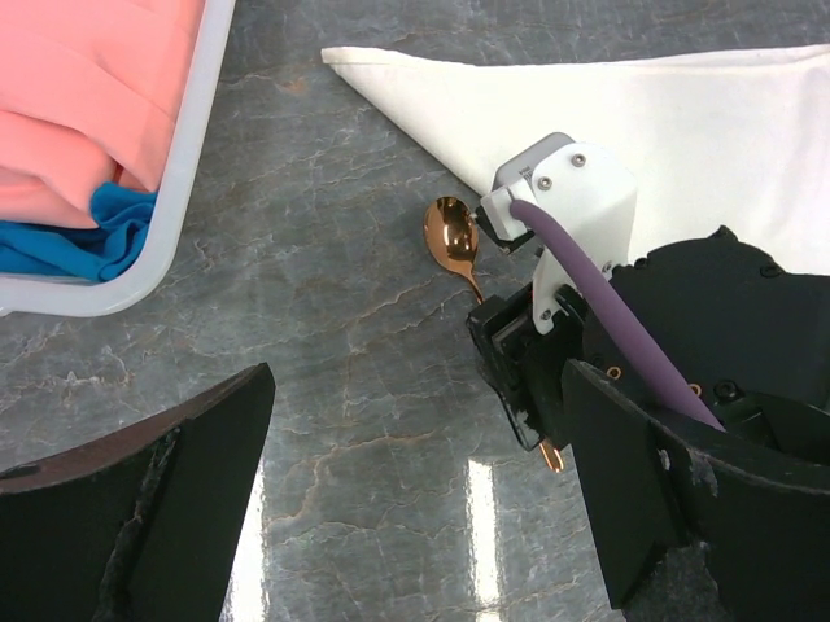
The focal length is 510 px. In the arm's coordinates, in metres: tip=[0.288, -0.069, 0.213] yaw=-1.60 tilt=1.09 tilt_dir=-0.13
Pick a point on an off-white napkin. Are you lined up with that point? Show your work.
Off-white napkin: pixel (721, 132)
Where the gripper would land if it went straight down: (365, 398)
Offset right in the image ≈ 0.302 m
Offset up in the image ≈ 0.226 m
Image right, in the arm's axes = (cos(yaw), sin(yaw)) = (cos(-1.60), sin(-1.60)) = (-0.029, -1.000)
Image up, in the arm's axes = (-sin(yaw), cos(yaw)) = (1.000, -0.029)
Move = offset right · image right + offset up · image up = 0.302 · (-0.029, -1.000) + 0.226 · (1.000, -0.029) = (0.217, -0.309) m
Target = tip + move = (0.288, -0.069) + (0.217, -0.309) = (0.505, -0.378) m
Length of the move = √(0.217² + (-0.309)²) = 0.378 m
Lined up (within 0.02 m)? 0.378 ≥ 0.02, so no
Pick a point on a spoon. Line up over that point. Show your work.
Spoon: pixel (450, 232)
Where the gripper would land if it went straight down: (365, 398)
Offset right in the image ≈ 0.054 m
Offset up in the image ≈ 0.112 m
Image right, in the arm's axes = (cos(yaw), sin(yaw)) = (cos(-1.60), sin(-1.60)) = (-0.029, -1.000)
Image up, in the arm's axes = (-sin(yaw), cos(yaw)) = (1.000, -0.029)
Move = offset right · image right + offset up · image up = 0.054 · (-0.029, -1.000) + 0.112 · (1.000, -0.029) = (0.110, -0.057) m
Target = tip + move = (0.288, -0.069) + (0.110, -0.057) = (0.398, -0.126) m
Length of the move = √(0.110² + (-0.057)²) = 0.124 m
Lined up before moving (within 0.02 m)? 0.124 ≥ 0.02, so no
